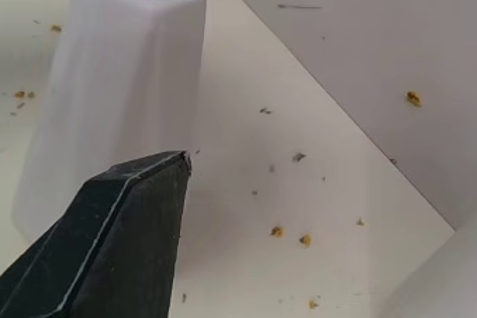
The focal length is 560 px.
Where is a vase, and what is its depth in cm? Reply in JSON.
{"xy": [120, 103], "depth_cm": 20.5}
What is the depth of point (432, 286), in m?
0.264
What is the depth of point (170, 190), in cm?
9.4
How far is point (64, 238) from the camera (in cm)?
6.7
